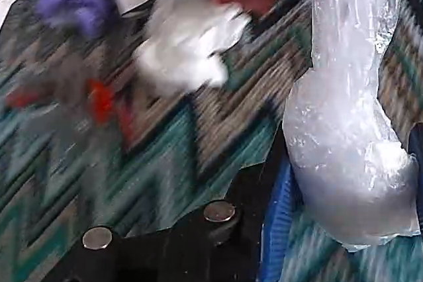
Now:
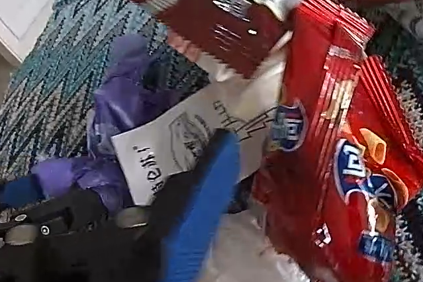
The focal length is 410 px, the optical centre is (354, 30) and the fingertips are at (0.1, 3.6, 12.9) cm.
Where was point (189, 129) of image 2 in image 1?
out of view
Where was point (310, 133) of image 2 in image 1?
out of view
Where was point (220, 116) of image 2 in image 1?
out of view
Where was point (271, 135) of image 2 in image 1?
out of view
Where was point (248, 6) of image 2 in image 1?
out of view
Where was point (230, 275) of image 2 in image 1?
[178, 15]
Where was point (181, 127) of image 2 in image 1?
out of view
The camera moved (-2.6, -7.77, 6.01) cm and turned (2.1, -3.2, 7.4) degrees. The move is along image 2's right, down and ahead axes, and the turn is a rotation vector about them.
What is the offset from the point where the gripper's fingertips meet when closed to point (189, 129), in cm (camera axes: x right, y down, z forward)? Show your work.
In image 1: out of view, so can't triangulate
Estimated depth ≈ 17.3 cm
Right of the camera ≈ -7.6 cm
Down from the camera ≈ 4.5 cm
From the fingertips = (right, down, depth) - fingertips = (-7.6, 4.5, 17.3) - (0.1, 3.6, 12.9) = (-7.7, 0.9, 4.4) cm
Is that point where the fingertips would close? no
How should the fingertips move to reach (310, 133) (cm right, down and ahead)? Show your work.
In image 1: out of view, so can't triangulate
Estimated depth ≈ 11.1 cm
Right of the camera = (x - centre x) · depth / focal length = (310 - 354) · 11.1 / 410 = -1.2 cm
Down from the camera = (y - centre y) · depth / focal length = (133 - 30) · 11.1 / 410 = 2.8 cm
From the fingertips = (right, down, depth) - fingertips = (-1.2, 2.8, 11.1) - (0.1, 3.6, 12.9) = (-1.3, -0.8, -1.8) cm
Is that point where the fingertips would close? maybe
